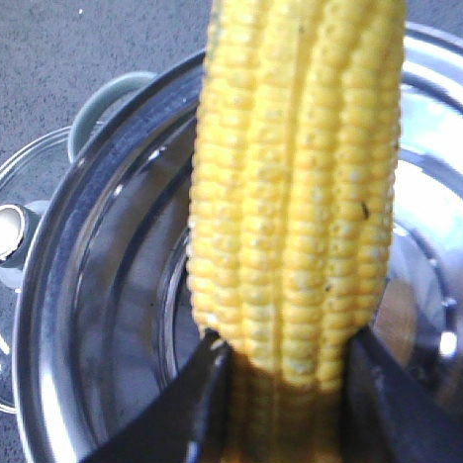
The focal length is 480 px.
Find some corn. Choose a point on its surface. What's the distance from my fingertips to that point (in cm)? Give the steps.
Where the fingertips would meet: pixel (281, 358), depth ≈ 11.7 cm
Corn: pixel (298, 138), depth ≈ 9.1 cm
Ahead = object depth - fingertip depth = 9.1 - 11.7 = -2.6 cm
Right of the fingertips ≈ 0.3 cm
Down from the fingertips ≈ -4.8 cm
Distance = sqrt(ahead^2 + right^2 + down^2) = sqrt((-2.6)^2 + 0.3^2 + (-4.8)^2) = 5.5 cm
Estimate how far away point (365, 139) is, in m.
0.093
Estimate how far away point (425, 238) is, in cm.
24.0
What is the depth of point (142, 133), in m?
0.228
